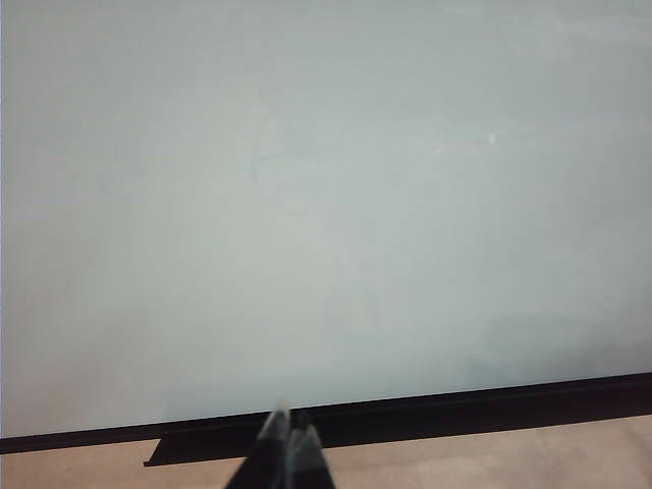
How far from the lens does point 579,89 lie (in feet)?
1.103

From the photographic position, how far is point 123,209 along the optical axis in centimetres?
36.5

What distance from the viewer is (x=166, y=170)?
1.164ft

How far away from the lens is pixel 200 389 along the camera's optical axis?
42.7 cm

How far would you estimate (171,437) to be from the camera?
43.5 cm

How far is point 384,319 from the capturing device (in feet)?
1.313

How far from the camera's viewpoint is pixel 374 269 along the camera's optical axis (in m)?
0.383

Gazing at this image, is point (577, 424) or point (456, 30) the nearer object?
point (456, 30)

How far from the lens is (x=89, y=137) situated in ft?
1.136

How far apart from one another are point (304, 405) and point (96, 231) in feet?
0.777

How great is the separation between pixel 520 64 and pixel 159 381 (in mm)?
397

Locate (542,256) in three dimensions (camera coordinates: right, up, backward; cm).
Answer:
(17.0, -0.9, -38.1)

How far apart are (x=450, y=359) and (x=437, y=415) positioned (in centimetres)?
5.2

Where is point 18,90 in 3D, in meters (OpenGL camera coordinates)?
(-0.229, 0.113, -0.336)

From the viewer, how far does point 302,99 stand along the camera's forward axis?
0.336 meters

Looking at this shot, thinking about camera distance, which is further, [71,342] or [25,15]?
[71,342]

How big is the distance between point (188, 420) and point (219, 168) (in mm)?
245

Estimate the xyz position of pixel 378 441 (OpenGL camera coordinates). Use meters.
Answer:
(0.038, -0.171, -0.406)

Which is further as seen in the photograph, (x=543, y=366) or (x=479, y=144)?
(x=543, y=366)

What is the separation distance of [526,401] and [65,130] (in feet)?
1.457

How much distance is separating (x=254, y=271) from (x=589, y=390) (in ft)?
1.060
